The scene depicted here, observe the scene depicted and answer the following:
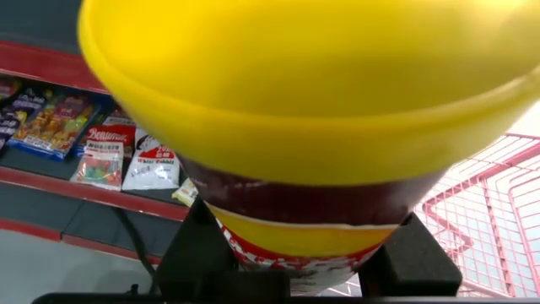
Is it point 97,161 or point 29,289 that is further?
point 29,289

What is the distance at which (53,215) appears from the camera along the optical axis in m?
1.021

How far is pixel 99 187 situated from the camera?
67.2cm

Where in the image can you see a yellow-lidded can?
(294, 110)

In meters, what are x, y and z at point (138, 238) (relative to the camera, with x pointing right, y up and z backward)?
(-0.460, -0.294, -0.990)

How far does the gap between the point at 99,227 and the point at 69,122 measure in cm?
44.8

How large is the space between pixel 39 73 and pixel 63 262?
3.049 feet

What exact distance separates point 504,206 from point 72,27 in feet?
3.100

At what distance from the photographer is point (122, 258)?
1003 mm

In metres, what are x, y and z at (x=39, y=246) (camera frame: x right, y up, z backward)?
(-0.829, -0.326, -1.014)

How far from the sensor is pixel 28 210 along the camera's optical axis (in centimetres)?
102.6

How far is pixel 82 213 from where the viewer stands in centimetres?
102.9

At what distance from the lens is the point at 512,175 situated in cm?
69.2

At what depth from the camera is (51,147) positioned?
0.697 meters

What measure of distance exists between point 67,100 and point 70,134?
0.396ft

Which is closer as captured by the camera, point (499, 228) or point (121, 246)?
point (499, 228)

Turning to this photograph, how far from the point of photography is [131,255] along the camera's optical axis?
977mm
